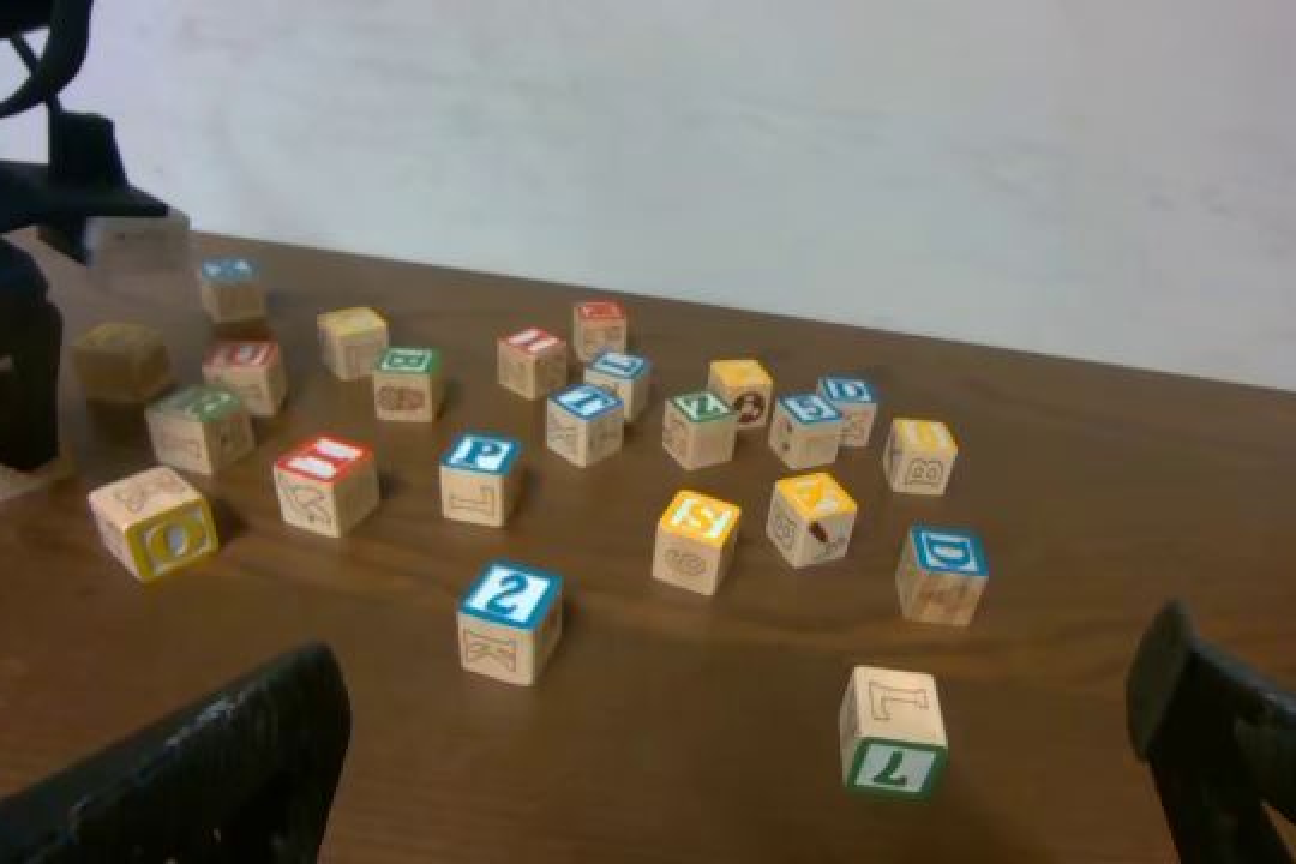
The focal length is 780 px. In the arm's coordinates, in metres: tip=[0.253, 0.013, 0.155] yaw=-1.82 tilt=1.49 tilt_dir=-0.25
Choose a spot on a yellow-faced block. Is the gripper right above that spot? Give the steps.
Yellow-faced block: pixel (154, 524)
Where the gripper would land: below the image
Error right in the image ~ -0.214 m
Error up in the image ~ 0.176 m
Image right, in the arm's axes = (cos(yaw), sin(yaw)) = (cos(-1.82), sin(-1.82)) = (-0.247, -0.969)
Image up, in the arm's axes = (-sin(yaw), cos(yaw)) = (0.969, -0.247)
Move = error right * image right + error up * image up = -0.214 * (-0.247, -0.969) + 0.176 * (0.969, -0.247) = (0.223, 0.164) m
Target = tip + move = (0.253, 0.013) + (0.223, 0.164) = (0.476, 0.177) m
Distance to move = sqrt(0.223**2 + 0.164**2) = 0.277 m
Lined up (within 0.02 m)? 0.277 >= 0.02, so no
